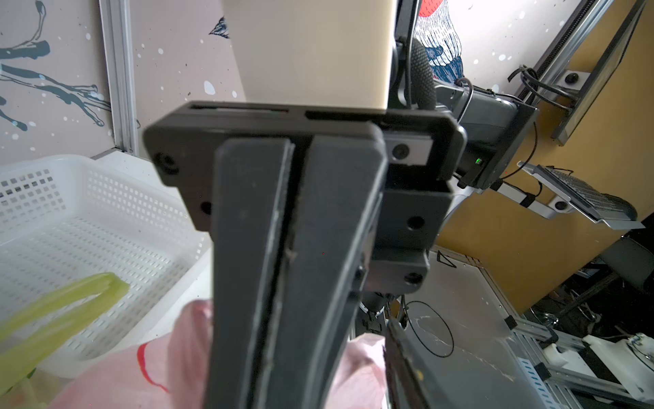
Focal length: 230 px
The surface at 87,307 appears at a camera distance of 7.6 in.
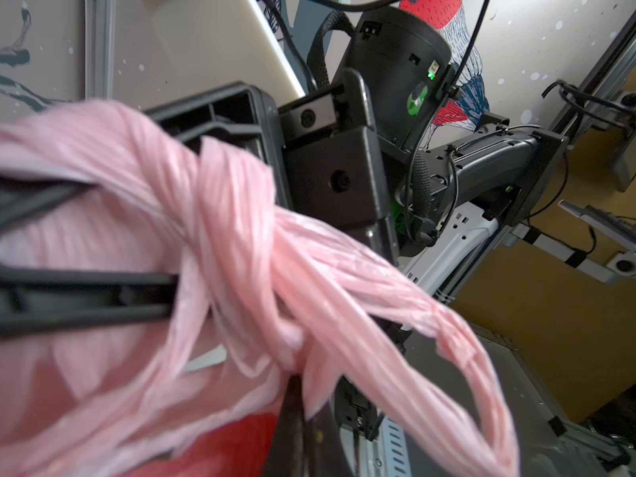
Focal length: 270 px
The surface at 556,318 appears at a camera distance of 33.0 in.
